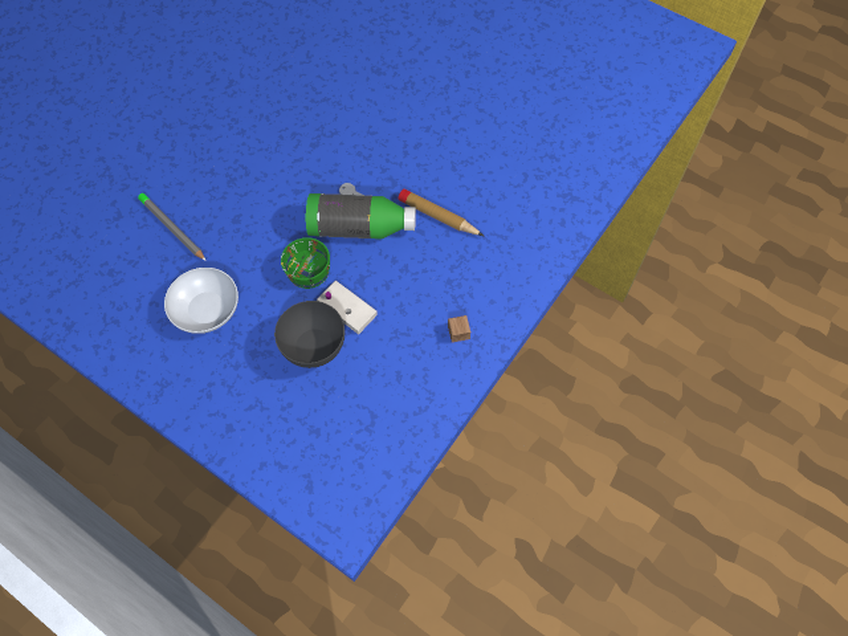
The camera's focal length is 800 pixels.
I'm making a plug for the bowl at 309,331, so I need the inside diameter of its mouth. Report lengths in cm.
8.0 cm.

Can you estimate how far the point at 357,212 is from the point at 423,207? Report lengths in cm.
9.7 cm.

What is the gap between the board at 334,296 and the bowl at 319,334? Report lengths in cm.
1.4 cm.

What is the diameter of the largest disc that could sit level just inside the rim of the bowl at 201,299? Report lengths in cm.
8.7 cm.

